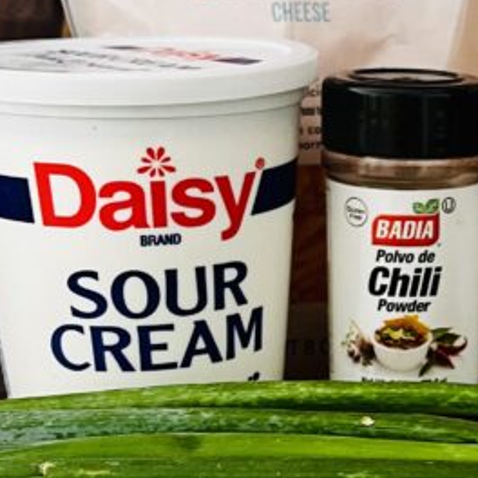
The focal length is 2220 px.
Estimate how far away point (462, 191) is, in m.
0.611
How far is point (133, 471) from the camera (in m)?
0.511
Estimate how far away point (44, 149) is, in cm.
56.6
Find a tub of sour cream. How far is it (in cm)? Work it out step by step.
Pixel: (129, 205)
Edge pixels: (78, 42), (189, 379)
Apparent size = √((189 − 78)² + (379 − 42)²) = 355 px
Physical size ≈ 9.3 cm
Depth = focal length × physical size ÷ apparent size = 2220 × 9.3 ÷ 355 = 58.2 cm
